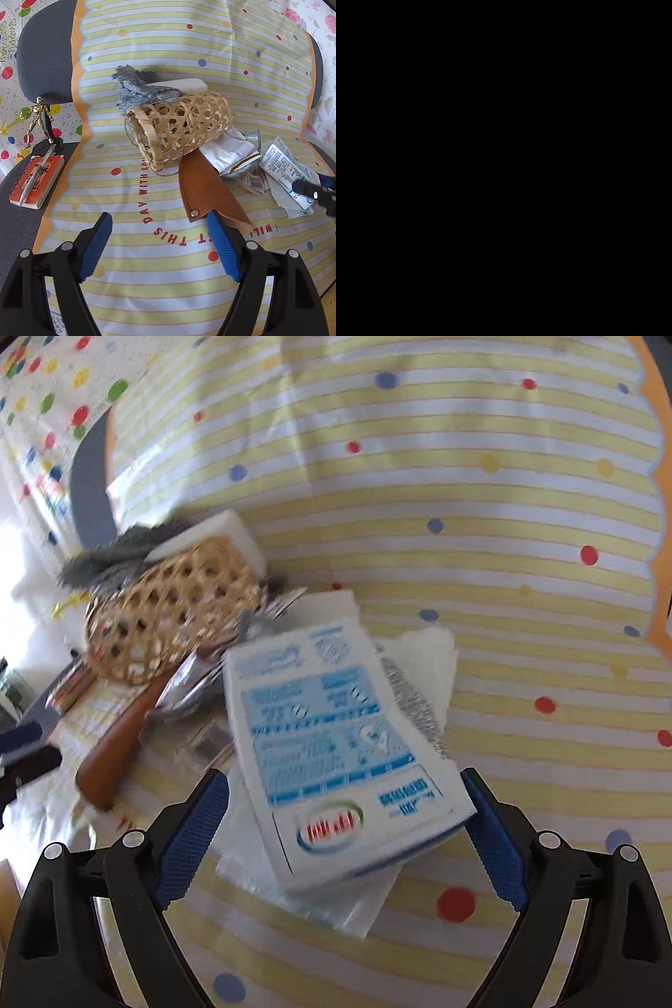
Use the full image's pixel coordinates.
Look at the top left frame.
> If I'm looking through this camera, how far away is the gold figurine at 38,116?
About 226 mm.
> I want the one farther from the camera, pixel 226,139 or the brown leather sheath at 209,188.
Pixel 226,139.
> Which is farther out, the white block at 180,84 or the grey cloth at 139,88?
The white block.
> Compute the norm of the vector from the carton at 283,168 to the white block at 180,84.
About 189 mm.
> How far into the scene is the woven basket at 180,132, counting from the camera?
About 171 mm.
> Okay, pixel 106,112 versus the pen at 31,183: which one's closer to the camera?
The pen at 31,183.
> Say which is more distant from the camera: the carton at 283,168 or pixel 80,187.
Pixel 80,187.
